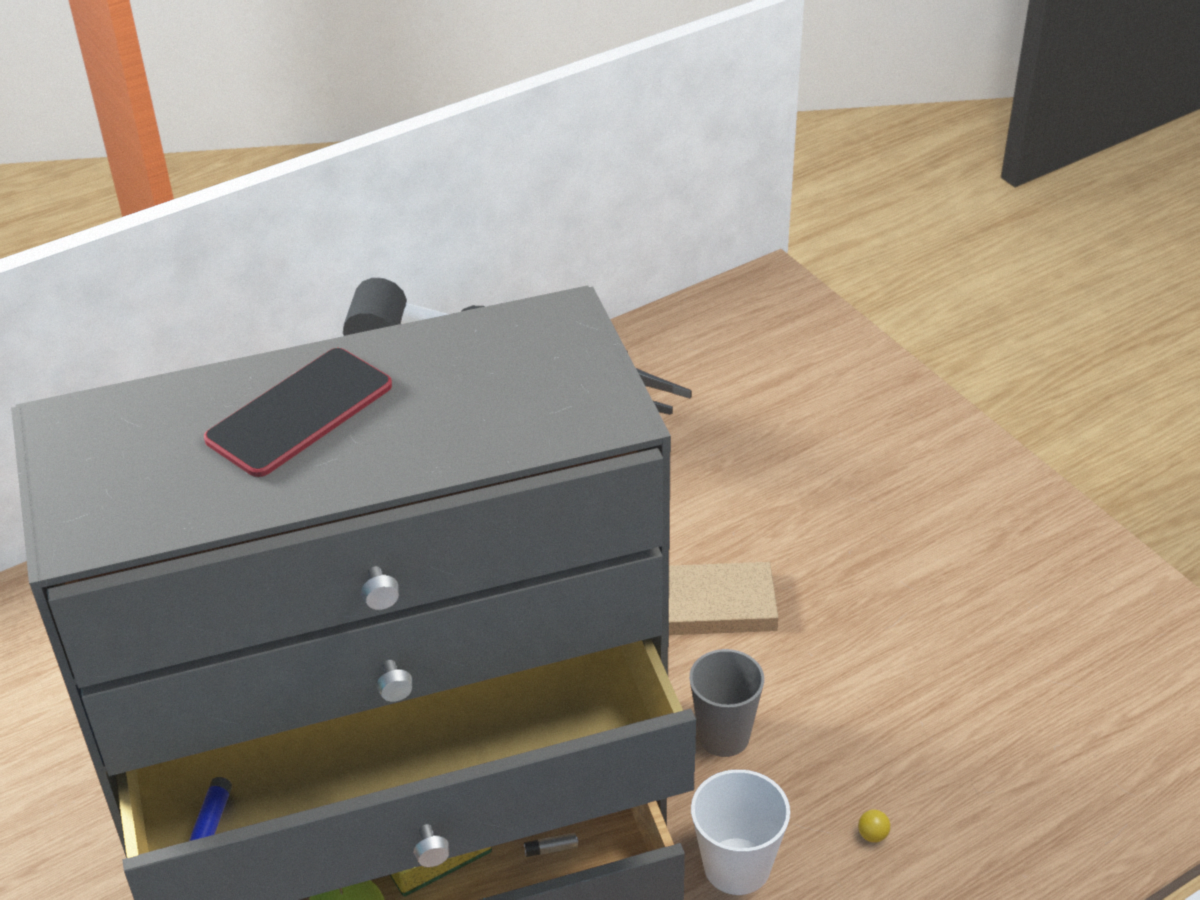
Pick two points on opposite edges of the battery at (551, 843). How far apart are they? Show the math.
True size ≈ 5.0 cm
Edges: (525, 849), (577, 839)
Apparent size = √((577 − 525)² + (849 − 839)²) = 53 px
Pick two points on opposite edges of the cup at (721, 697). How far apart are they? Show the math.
True size ≈ 10.5 cm
Edges: (708, 751), (733, 650)
Apparent size = √((733 − 708)² + (751 − 650)²) = 104 px
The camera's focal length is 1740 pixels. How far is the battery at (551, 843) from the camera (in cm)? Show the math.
Depth = focal length × true size ÷ apparent size = 1740 × 5.0 ÷ 53 = 164.2 cm
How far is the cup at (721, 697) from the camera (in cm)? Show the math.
Depth = focal length × true size ÷ apparent size = 1740 × 10.5 ÷ 104 = 175.7 cm
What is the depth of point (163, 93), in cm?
410.0
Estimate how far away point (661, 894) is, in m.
1.582
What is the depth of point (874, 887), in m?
1.640
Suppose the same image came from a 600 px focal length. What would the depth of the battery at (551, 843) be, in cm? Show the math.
Depth = focal length × true size ÷ apparent size = 600 × 5.0 ÷ 53 = 56.6 cm
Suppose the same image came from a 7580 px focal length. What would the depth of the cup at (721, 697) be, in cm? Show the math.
Depth = focal length × true size ÷ apparent size = 7580 × 10.5 ÷ 104 = 765.3 cm
